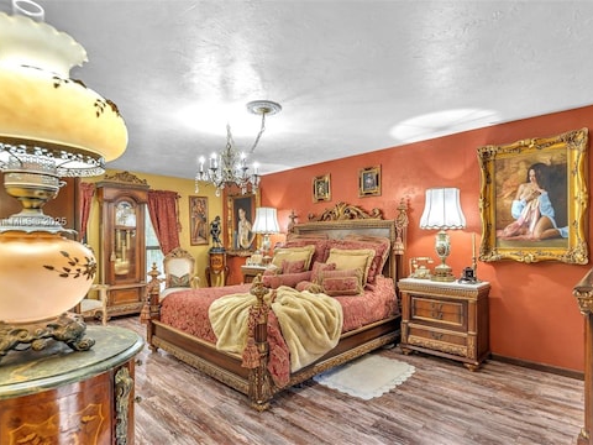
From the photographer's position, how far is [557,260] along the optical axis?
9.83ft

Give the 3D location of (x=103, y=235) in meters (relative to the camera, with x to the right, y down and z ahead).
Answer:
(-3.01, 0.20, 5.20)

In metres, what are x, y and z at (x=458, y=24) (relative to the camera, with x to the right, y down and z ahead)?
(0.89, -1.08, 1.78)

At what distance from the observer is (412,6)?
64.6 inches

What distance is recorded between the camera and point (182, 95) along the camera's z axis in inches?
105

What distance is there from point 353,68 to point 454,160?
6.68 feet

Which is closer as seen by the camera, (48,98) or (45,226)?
(48,98)

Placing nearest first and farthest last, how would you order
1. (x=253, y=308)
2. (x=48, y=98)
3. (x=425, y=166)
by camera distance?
(x=48, y=98) < (x=253, y=308) < (x=425, y=166)

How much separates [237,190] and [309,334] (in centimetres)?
430

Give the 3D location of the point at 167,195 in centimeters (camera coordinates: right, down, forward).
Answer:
(-237, -49, 611)

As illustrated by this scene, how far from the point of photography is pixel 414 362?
3.36 metres

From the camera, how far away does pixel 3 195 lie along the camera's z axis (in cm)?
155

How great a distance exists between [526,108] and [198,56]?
2.86 meters

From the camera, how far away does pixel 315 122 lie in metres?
3.35

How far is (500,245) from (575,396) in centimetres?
139

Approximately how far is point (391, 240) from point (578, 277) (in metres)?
1.86

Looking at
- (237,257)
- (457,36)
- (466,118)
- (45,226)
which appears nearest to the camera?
(45,226)

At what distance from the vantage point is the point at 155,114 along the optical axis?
3077 mm

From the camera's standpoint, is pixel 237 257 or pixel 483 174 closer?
pixel 483 174

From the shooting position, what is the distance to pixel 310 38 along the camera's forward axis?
191 cm

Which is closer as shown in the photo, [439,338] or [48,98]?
[48,98]

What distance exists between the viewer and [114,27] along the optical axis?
180 centimetres

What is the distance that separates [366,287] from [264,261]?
208 cm
